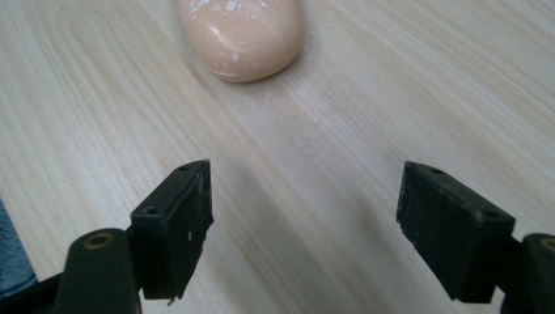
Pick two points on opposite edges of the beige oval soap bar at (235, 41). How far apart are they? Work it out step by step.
Actual span ≈ 5.2 cm
Opposite edges: (189, 41), (301, 41)
Span in pixels = 301 - 189 = 112 px
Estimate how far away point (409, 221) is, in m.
0.090
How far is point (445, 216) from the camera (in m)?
0.073
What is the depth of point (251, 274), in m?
0.119
